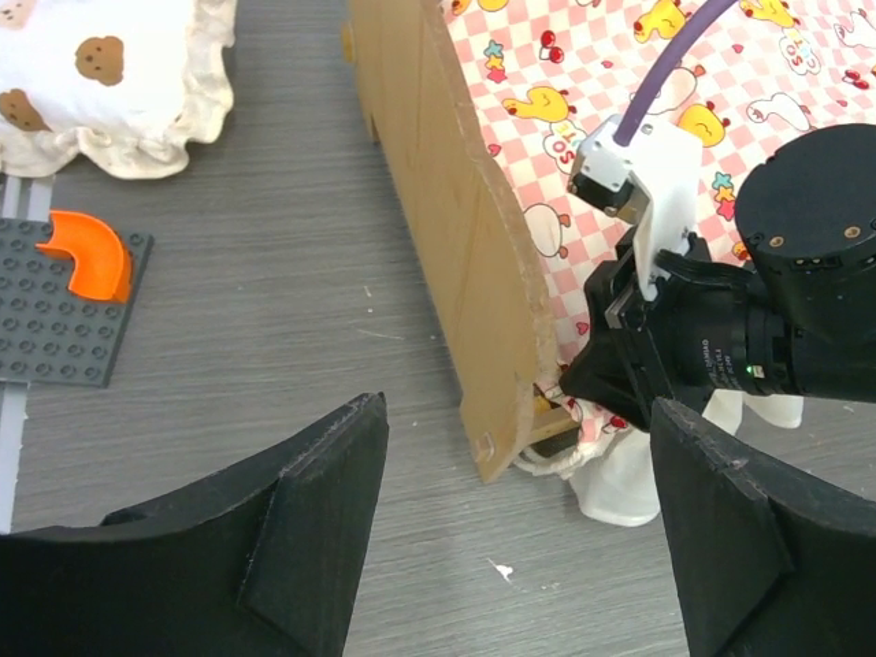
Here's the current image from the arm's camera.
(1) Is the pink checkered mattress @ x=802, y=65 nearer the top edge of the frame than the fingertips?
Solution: Yes.
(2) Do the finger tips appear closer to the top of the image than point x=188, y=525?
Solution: Yes.
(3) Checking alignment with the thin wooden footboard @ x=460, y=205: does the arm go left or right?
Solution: The thin wooden footboard @ x=460, y=205? left.
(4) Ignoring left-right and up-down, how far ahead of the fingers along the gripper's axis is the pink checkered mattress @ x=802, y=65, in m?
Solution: The pink checkered mattress @ x=802, y=65 is 0.369 m ahead.
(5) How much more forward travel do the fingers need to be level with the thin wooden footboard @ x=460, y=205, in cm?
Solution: The thin wooden footboard @ x=460, y=205: 15.7 cm.
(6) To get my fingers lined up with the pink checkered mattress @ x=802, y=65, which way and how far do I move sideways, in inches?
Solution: 8.5 in right to line up with the pink checkered mattress @ x=802, y=65.
